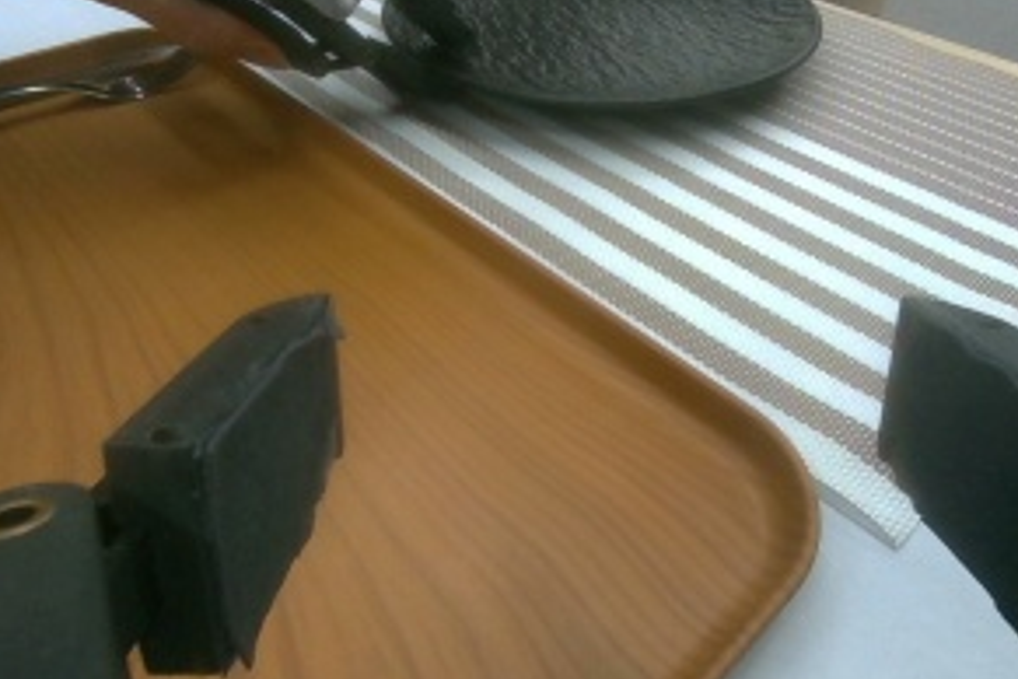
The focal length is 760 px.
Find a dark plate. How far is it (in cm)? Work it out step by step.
Pixel: (617, 22)
Opposite edges: (386, 22), (820, 22)
Size in the image = 820 - 386 = 434 px
Real size ≈ 20.2 cm
Depth = focal length * real size / size in the image = 760 * 20.2 / 434 = 35.4 cm
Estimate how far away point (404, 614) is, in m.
0.161
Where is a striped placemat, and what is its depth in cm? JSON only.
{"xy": [746, 218], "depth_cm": 27.5}
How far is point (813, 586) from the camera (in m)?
0.170
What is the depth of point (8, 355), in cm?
21.5
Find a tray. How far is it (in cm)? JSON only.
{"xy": [561, 554], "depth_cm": 17.3}
